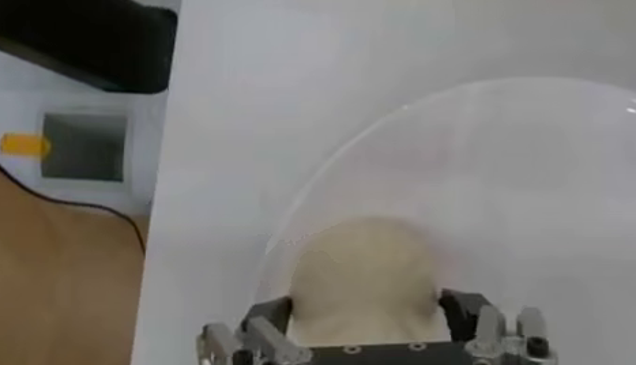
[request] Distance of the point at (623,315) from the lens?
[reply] Approximately 9.4 inches
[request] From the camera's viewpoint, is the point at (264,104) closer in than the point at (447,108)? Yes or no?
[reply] No
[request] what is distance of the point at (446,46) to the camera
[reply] Approximately 11.2 inches
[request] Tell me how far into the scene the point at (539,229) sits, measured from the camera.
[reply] Approximately 9.8 inches
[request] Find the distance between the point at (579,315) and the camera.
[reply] Approximately 9.5 inches
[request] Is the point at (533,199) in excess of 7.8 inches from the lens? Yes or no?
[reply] Yes
